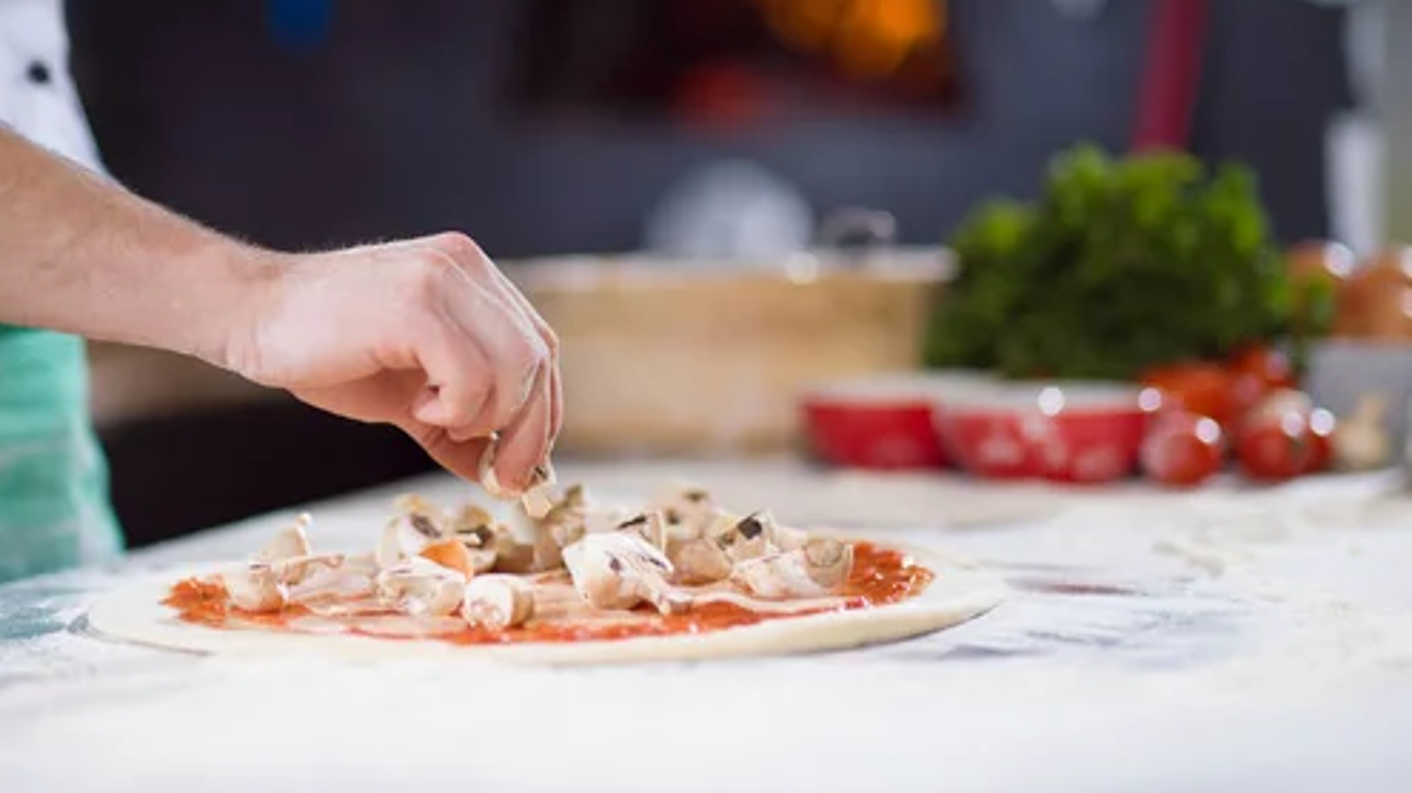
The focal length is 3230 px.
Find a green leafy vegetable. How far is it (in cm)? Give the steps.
Position in the image: (1113, 272)
Edge pixels: (939, 306), (1273, 243)
Size in the image = √((1273 − 939)² + (306 − 243)²) = 340 px
Actual size ≈ 18.4 cm
Depth = focal length × actual size ÷ size in the image = 3230 × 18.4 ÷ 340 = 174.8 cm
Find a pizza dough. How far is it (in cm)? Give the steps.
Position in the image: (745, 640)
Edge pixels: (95, 631), (1002, 597)
Size in the image = √((1002 − 95)² + (631 − 597)²) = 908 px
Actual size ≈ 31.8 cm
Depth = focal length × actual size ÷ size in the image = 3230 × 31.8 ÷ 908 = 113.1 cm
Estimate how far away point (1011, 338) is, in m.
1.773
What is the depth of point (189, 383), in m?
1.921
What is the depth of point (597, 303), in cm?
188.9
